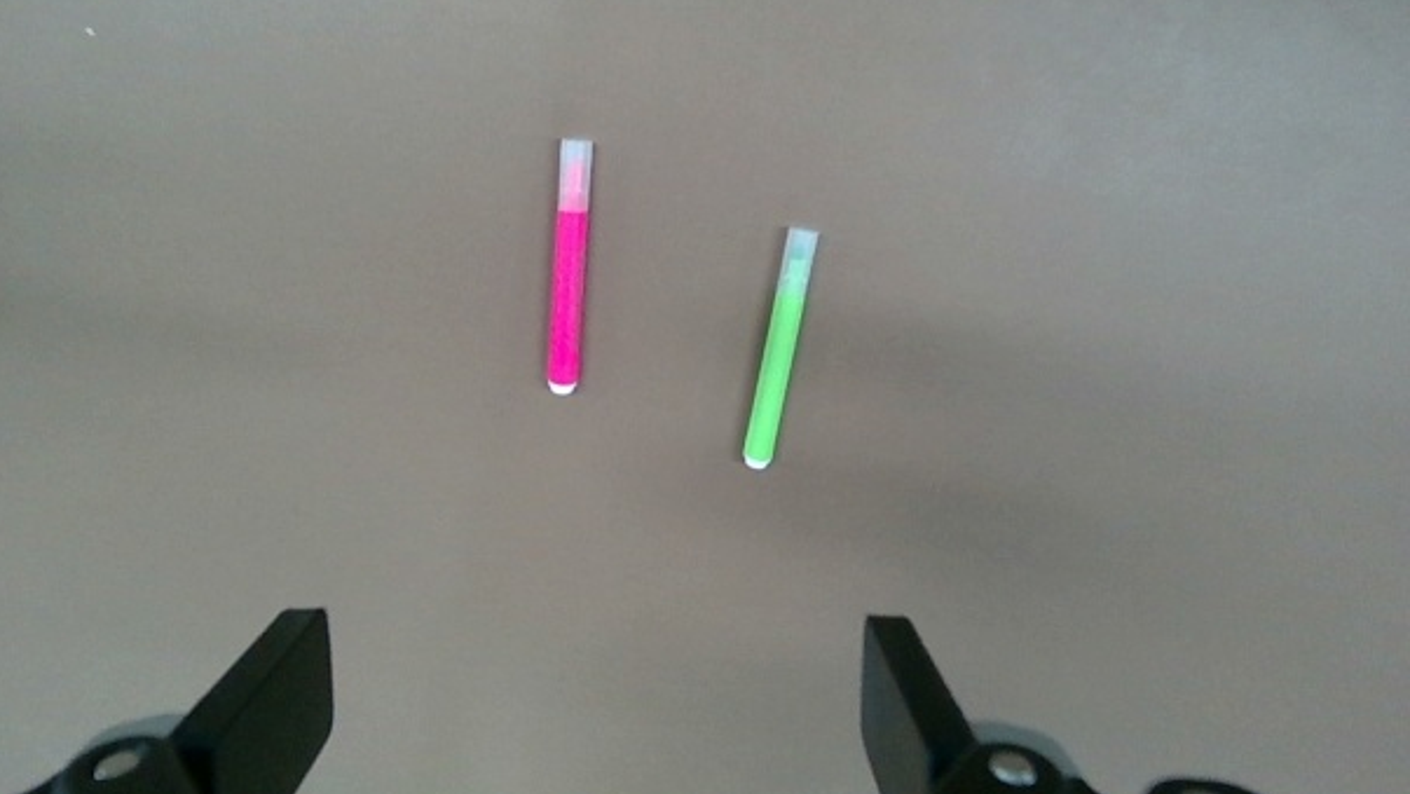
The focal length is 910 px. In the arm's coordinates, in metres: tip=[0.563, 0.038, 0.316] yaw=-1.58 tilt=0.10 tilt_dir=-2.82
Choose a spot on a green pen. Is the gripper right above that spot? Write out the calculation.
Green pen: pixel (781, 350)
Where the gripper would land: (618, 293)
Error right in the image ≈ 0.083 m
Error up in the image ≈ -0.030 m
Image right, in the arm's axes = (cos(yaw), sin(yaw)) = (cos(-1.58), sin(-1.58)) = (-0.009, -1.000)
Image up, in the arm's axes = (-sin(yaw), cos(yaw)) = (1.000, -0.009)
Move = error right × image right + error up × image up = 0.083 × (-0.009, -1.000) + (-0.030) × (1.000, -0.009) = (-0.031, -0.083) m
Goal = tip + move = (0.563, 0.038) + (-0.031, -0.083) = (0.532, -0.045) m
Length of the move = √((-0.031)² + (-0.083)²) = 0.089 m
Lined up (within 0.02 m)? 0.089 ≥ 0.02, so no
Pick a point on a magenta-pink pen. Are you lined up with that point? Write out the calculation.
Magenta-pink pen: pixel (570, 265)
Where the gripper would land: (618, 293)
Error right in the image ≈ -0.024 m
Error up in the image ≈ 0.016 m
Image right, in the arm's axes = (cos(yaw), sin(yaw)) = (cos(-1.58), sin(-1.58)) = (-0.009, -1.000)
Image up, in the arm's axes = (-sin(yaw), cos(yaw)) = (1.000, -0.009)
Move = error right × image right + error up × image up = -0.024 × (-0.009, -1.000) + 0.016 × (1.000, -0.009) = (0.016, 0.024) m
Goal = tip + move = (0.563, 0.038) + (0.016, 0.024) = (0.579, 0.062) m
Length of the move = √(0.016² + 0.024²) = 0.029 m
Lined up (within 0.02 m)? 0.029 ≥ 0.02, so no
